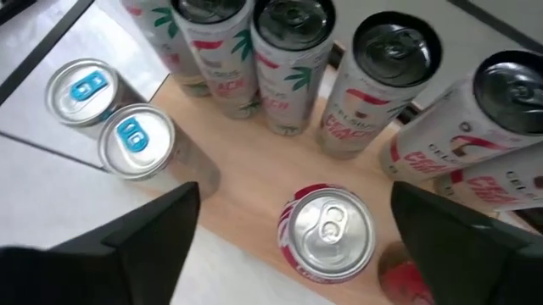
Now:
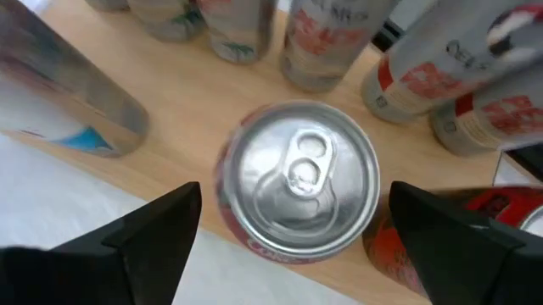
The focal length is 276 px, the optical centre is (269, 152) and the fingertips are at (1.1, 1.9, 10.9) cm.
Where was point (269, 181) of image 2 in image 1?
[310, 233]
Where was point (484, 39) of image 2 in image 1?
[448, 147]
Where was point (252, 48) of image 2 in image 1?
[297, 127]
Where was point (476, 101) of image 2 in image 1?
[464, 175]
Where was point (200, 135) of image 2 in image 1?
[257, 188]
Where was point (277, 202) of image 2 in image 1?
[314, 245]
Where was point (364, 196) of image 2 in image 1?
[366, 241]
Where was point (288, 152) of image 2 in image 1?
[321, 217]
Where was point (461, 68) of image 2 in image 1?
[441, 159]
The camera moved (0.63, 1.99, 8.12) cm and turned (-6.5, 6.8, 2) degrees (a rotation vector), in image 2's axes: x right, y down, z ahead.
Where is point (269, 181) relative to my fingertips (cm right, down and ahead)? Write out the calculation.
In image 1: (310, 233)
Lens distortion: small, but the shift is too small to rely on once the turn is undone
Depth ≈ 9.2 cm
Right of the camera = (x − centre x) × depth / focal length = (269 − 269) × 9.2 / 276 = 0.0 cm
Down from the camera = (y − centre y) × depth / focal length = (181 − 152) × 9.2 / 276 = 1.0 cm
Offset = (right, down, depth) − fingertips = (0.0, 1.0, 9.2) − (1.1, 1.9, 10.9) = (-1.1, -0.9, -1.7) cm
Between the fingers? maybe
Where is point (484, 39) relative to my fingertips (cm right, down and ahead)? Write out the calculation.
In image 1: (448, 147)
Lens distortion: small
Corrected for the turn = (448, 147) rotated by (6.5, -6.8, -2) degrees = (405, 111)
Shift in x = 405 − 484 = -79 px
Pixels from centre = 405 − 269 = 136 px
Depth = (focal length × move right − pixels from centre × move ahead) / shift = (276 × 0.63 − 136 × 8.12) / (-79) = (173.88 − 1104.32) / (-79) = -930.44 / (-79) = 11.8 cm
Right of the camera = (x − centre x) × depth / focal length = (484 − 269) × 11.8 / 276 = 9.2 cm
Down from the camera = (y − centre y) × depth / focal length = (39 − 152) × 11.8 / 276 = -4.8 cm
Offset = (right, down, depth) − fingertips = (9.2, -4.8, 11.8) − (1.1, 1.9, 10.9) = (8.1, -6.7, 0.9) cm
Between the fingers? no
